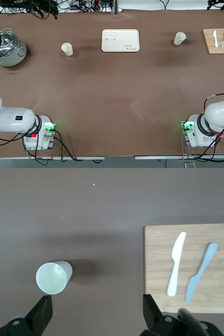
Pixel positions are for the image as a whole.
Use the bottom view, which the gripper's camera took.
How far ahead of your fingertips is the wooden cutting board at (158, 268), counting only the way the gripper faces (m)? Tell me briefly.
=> Something like 0.242 m.
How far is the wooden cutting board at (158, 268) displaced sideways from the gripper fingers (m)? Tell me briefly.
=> Something like 0.149 m to the right.
